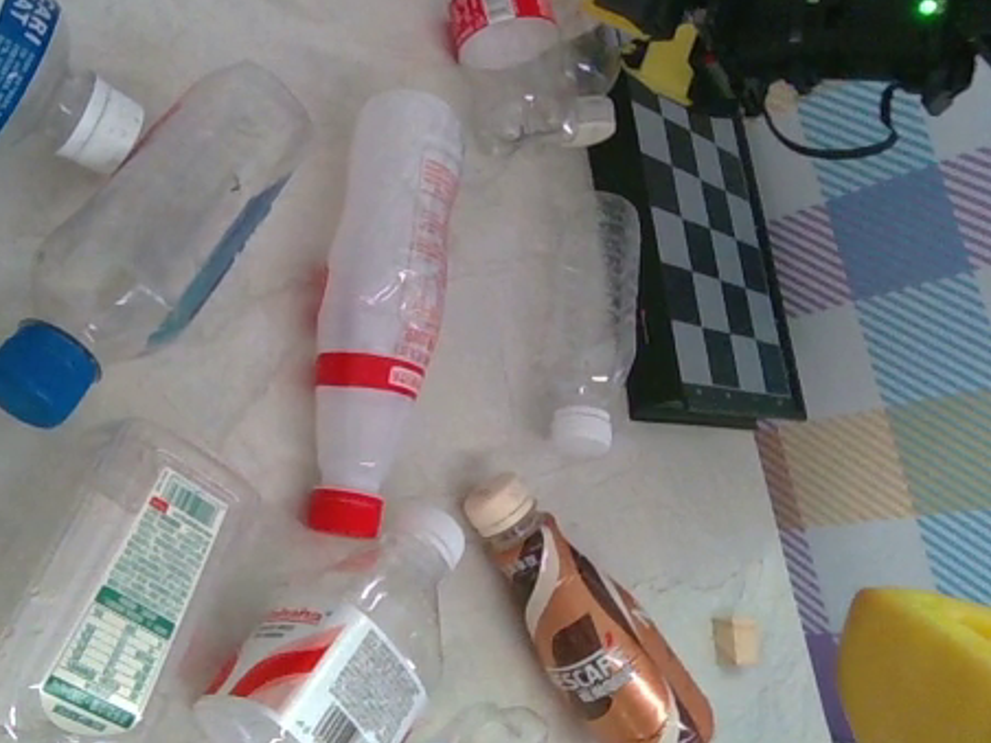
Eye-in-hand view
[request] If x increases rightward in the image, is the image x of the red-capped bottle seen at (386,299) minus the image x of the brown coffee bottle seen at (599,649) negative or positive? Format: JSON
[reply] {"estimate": "negative"}
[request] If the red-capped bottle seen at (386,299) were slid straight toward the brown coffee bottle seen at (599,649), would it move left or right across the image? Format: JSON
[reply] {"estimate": "right"}
